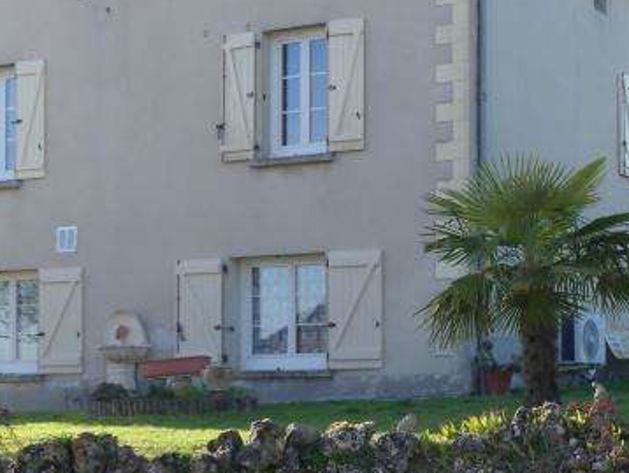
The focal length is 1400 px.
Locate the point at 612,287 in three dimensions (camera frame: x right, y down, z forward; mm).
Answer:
(2171, 367, 10067)

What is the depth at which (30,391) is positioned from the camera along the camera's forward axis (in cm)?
1851

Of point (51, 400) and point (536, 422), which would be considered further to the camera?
point (51, 400)

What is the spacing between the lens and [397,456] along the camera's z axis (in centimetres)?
910

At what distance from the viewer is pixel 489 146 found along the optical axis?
51.5 ft

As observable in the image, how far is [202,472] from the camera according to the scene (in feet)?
32.4

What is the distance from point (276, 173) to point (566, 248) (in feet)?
22.6

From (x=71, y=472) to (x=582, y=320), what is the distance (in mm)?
7576

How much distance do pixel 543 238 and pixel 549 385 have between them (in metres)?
1.10

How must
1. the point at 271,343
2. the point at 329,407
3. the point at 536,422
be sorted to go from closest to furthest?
the point at 536,422 → the point at 329,407 → the point at 271,343

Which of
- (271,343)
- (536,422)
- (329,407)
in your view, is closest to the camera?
(536,422)

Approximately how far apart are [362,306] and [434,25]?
328 centimetres

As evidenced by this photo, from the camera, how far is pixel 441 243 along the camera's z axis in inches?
415

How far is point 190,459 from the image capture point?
10.0 metres

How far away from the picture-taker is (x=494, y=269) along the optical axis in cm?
1014

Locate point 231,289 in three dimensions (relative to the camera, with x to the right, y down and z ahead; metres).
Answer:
(-1.01, 0.65, 17.16)

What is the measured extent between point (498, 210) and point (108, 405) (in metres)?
7.01

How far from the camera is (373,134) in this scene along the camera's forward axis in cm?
1614

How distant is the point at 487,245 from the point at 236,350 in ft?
23.9

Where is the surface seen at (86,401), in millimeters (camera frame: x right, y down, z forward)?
(-2768, 2024, 17312)

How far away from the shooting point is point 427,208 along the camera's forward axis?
1552 cm
